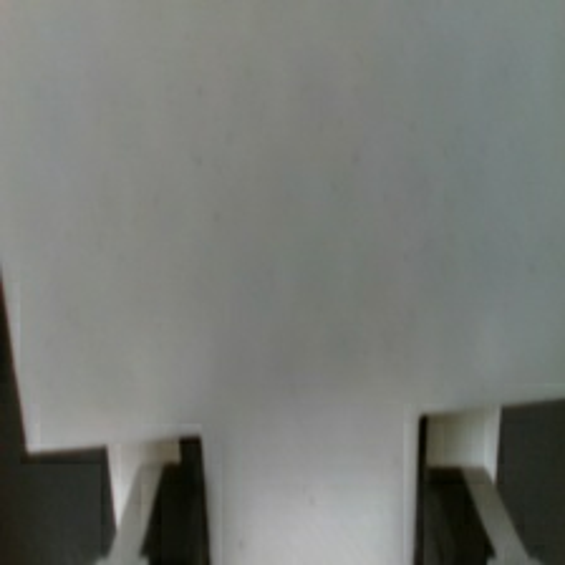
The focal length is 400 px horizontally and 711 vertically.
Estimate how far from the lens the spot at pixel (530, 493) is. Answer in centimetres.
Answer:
10.9 cm.
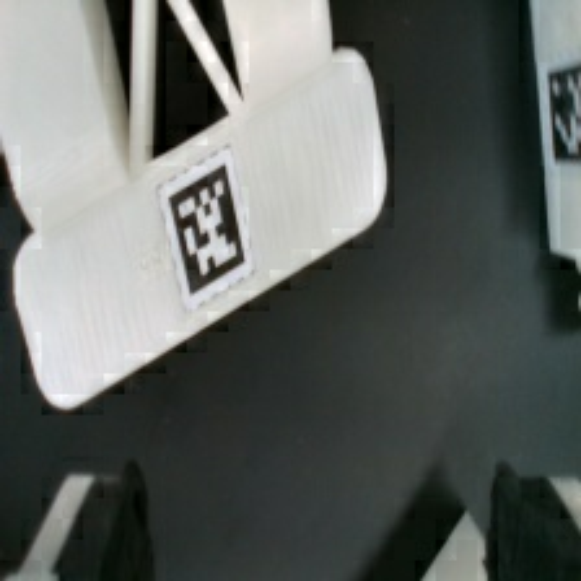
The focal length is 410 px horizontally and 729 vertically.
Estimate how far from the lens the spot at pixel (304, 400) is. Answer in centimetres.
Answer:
17.0 cm.
